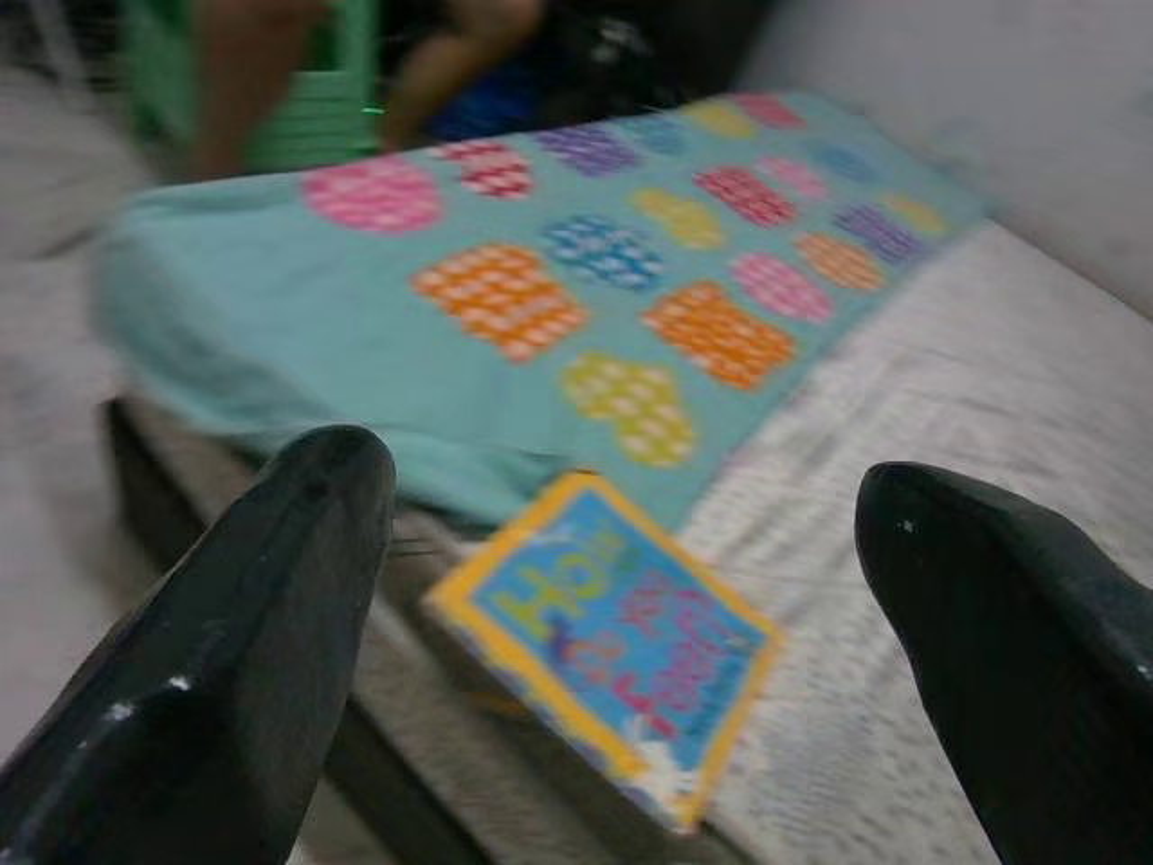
object width the book = 18.5 cm
